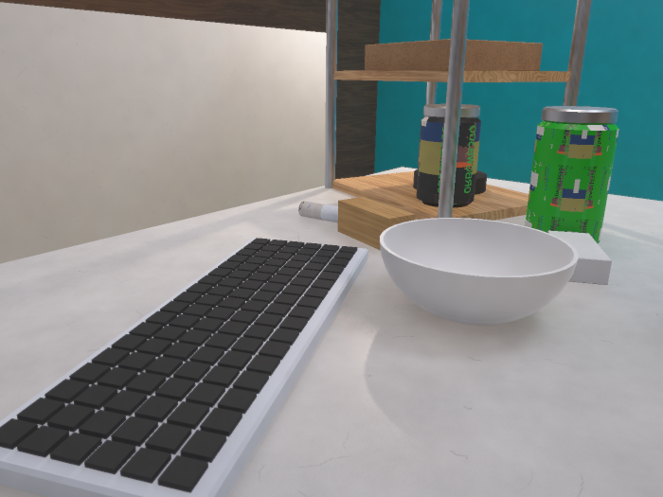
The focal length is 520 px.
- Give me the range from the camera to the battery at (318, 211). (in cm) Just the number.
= 68.7
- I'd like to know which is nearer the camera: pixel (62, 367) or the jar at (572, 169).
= pixel (62, 367)
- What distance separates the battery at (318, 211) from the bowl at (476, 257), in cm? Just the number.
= 25.4
